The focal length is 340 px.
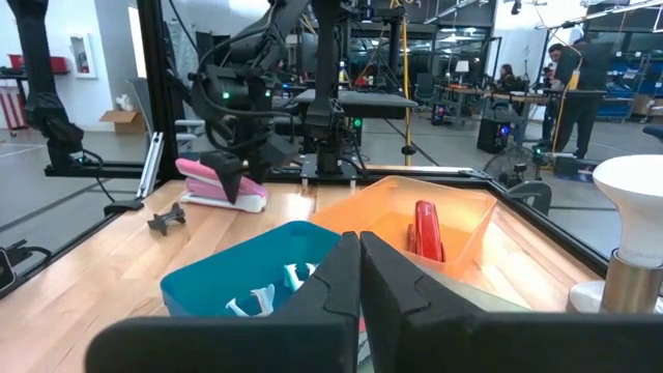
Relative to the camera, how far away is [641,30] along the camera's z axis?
3997 millimetres

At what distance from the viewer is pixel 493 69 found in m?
4.38

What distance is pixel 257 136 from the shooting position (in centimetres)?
53.5

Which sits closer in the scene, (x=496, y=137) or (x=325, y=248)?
(x=325, y=248)

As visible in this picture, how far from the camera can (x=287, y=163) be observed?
55.5cm

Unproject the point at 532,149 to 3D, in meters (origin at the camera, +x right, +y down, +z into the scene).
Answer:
(2.078, -0.398, 3.393)

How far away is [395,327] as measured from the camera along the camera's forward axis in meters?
0.07

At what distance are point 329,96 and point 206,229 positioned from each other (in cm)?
36.3

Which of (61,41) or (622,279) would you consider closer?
(622,279)

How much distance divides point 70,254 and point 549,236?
2.363ft

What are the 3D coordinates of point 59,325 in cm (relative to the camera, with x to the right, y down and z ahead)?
(-26.7, 13.6, 33.1)

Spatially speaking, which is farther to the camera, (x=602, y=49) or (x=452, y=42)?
(x=452, y=42)

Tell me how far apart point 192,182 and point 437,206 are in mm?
445

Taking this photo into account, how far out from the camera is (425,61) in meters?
4.48

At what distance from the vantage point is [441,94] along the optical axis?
4596 mm

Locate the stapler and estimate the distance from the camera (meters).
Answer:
(219, 187), 0.606 meters

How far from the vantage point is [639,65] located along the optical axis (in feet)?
13.73

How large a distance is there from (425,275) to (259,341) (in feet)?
0.16
